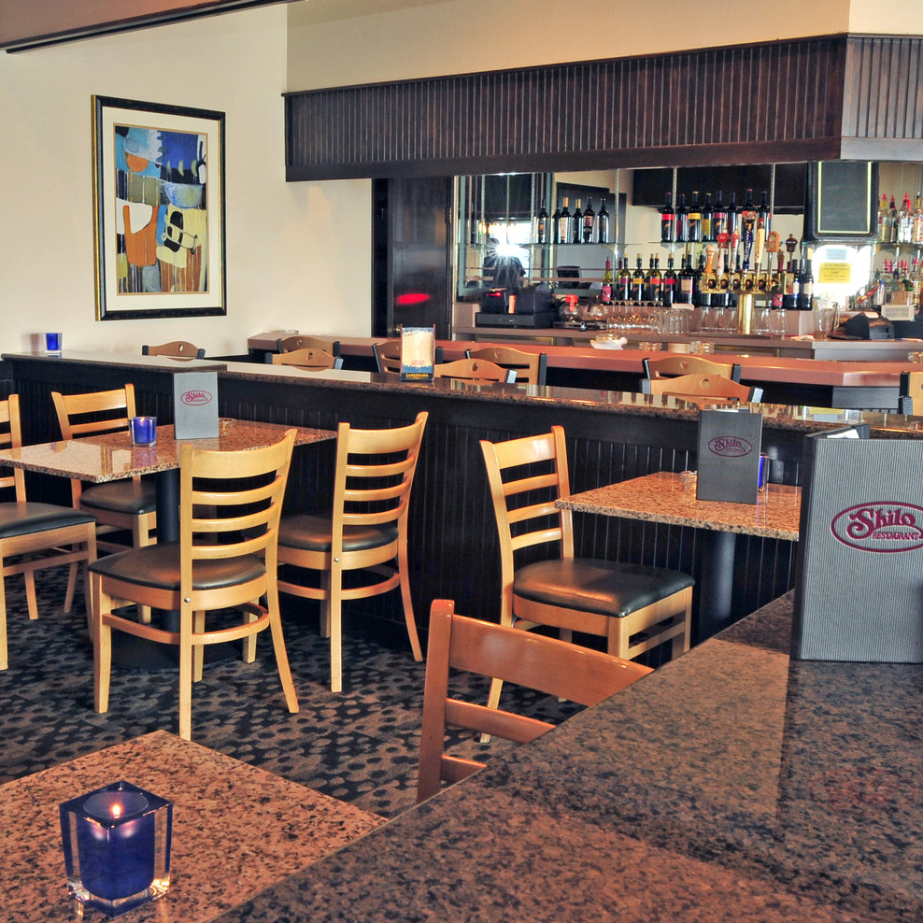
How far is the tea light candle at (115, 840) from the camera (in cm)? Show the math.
Opposite edges: (115, 781), (115, 914)
Real span: about 12.7 cm
Apparent span = 914 - 781 = 133 px
Focal length: about 1220 px
Depth = focal length * real span / apparent span = 1220 * 12.7 / 133 = 116.5 cm
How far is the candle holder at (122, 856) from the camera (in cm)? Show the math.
Opposite edges: (116, 781), (116, 914)
Real span: about 12.7 cm
Apparent span = 914 - 781 = 133 px
Depth = focal length * real span / apparent span = 1220 * 12.7 / 133 = 116.5 cm
